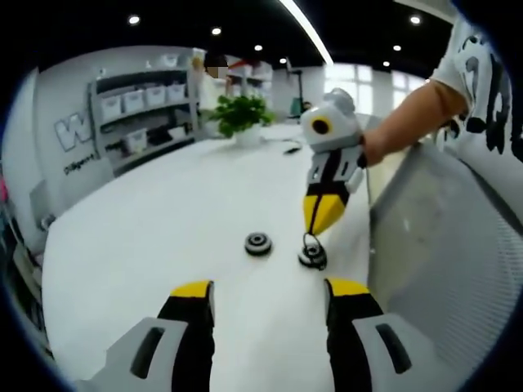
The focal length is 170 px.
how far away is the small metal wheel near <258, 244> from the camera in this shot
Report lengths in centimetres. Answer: 26 centimetres
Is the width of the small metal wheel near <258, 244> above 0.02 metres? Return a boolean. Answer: true
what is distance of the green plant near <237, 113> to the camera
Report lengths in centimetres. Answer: 79 centimetres
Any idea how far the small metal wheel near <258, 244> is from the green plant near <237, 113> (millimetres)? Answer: 739 millimetres
